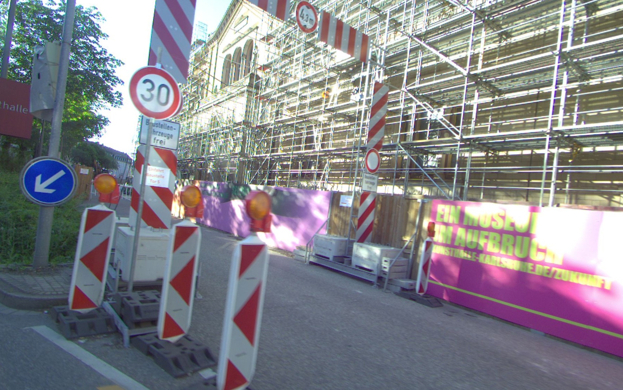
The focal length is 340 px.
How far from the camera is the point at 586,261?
531 cm

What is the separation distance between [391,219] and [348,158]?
10.6m

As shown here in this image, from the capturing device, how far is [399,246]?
8191 millimetres

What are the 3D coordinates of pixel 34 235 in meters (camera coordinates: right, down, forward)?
(-4.37, 0.62, 5.33)

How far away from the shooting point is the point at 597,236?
206 inches

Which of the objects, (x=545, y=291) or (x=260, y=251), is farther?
(x=260, y=251)

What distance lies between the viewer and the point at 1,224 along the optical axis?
5.85 meters

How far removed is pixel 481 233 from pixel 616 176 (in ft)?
21.8

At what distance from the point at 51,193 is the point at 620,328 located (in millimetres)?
8226

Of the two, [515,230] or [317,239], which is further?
[317,239]

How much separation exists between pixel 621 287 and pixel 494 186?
838cm

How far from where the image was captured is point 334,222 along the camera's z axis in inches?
388

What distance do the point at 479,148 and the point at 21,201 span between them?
13.2 m

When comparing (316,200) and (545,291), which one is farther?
(316,200)

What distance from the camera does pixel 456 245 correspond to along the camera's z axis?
697 centimetres

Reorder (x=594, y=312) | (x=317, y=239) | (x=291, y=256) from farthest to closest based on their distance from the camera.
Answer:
(x=291, y=256), (x=317, y=239), (x=594, y=312)

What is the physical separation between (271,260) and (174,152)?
4.22 m

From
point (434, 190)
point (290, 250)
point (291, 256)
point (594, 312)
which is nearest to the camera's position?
point (594, 312)

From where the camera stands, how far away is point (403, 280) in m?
7.35

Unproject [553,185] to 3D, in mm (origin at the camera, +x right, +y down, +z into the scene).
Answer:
(7877, -305, 11356)

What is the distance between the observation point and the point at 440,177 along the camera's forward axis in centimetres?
1243

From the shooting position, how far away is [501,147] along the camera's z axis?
11869mm

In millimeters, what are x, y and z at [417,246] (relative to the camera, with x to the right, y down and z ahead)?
(2360, 1106, 7677)
